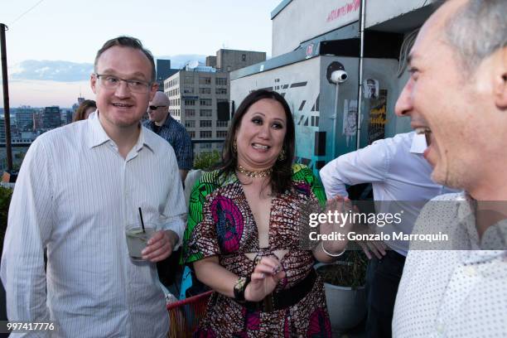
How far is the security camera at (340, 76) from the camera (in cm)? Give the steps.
Endpoints: (330, 77), (348, 77)
True span ≈ 24.2 cm
Apparent span = 348 − 330 = 18 px
Focal length ≈ 340 px
Depth = focal length × true span ÷ apparent span = 340 × 24.2 ÷ 18 = 457.1 cm
